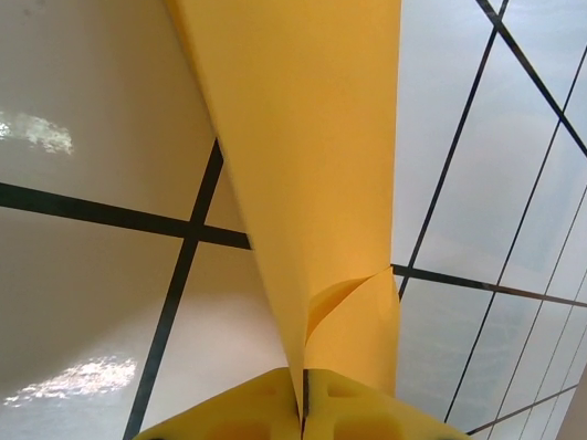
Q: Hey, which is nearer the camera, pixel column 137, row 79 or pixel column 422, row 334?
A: pixel column 137, row 79
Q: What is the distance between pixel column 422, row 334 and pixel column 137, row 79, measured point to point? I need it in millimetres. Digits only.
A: 163
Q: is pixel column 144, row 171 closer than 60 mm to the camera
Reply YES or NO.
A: NO
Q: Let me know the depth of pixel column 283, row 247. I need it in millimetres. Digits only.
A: 119
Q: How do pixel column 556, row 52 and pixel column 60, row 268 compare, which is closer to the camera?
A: pixel column 60, row 268
